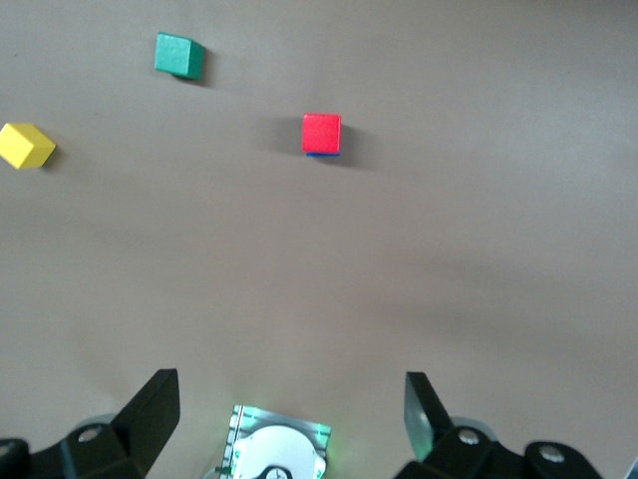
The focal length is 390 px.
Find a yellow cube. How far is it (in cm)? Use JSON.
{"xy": [25, 147], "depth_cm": 57.4}
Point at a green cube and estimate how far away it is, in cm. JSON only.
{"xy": [177, 54], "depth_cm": 53.3}
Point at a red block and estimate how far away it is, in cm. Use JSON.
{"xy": [322, 127], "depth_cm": 53.4}
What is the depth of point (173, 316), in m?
0.700
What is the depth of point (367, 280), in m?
0.663
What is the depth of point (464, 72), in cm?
56.8
